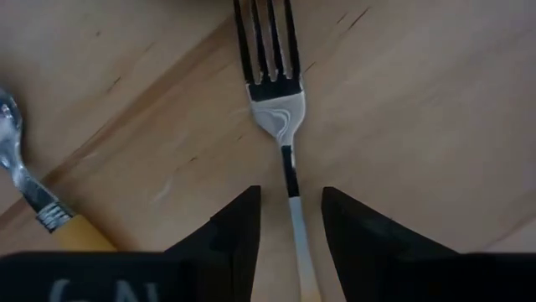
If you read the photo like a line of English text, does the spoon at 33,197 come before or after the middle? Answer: before
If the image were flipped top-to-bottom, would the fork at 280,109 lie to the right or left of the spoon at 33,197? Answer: right
